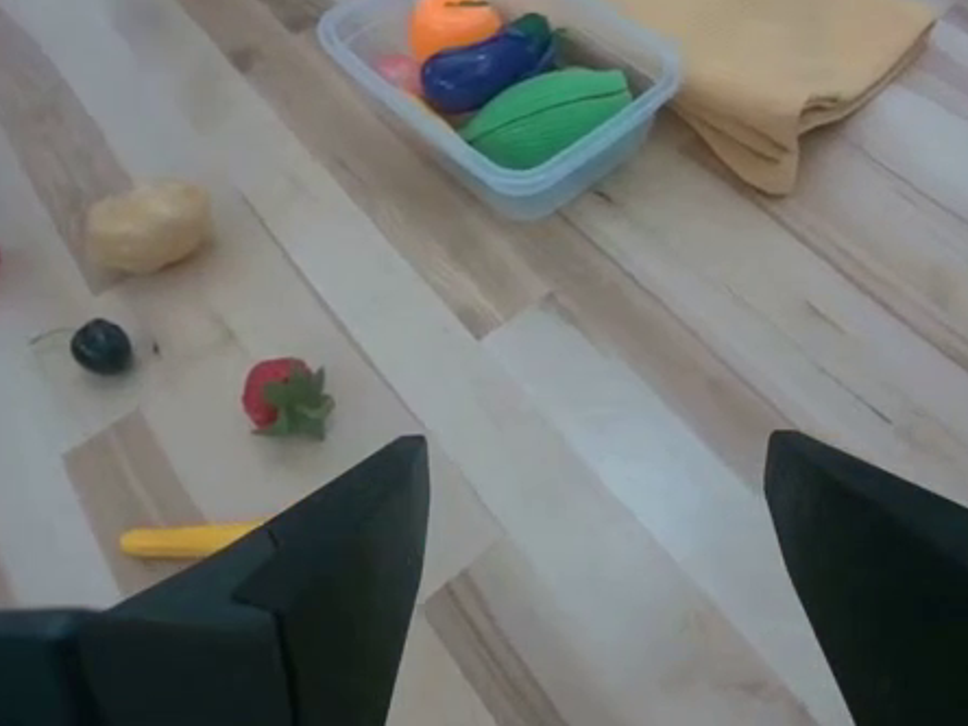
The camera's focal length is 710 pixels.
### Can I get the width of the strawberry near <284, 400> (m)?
0.036 metres

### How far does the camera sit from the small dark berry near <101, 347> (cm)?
31.8 centimetres

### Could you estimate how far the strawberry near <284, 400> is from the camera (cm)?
29.2 centimetres

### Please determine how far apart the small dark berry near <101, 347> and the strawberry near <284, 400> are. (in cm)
9.9 centimetres

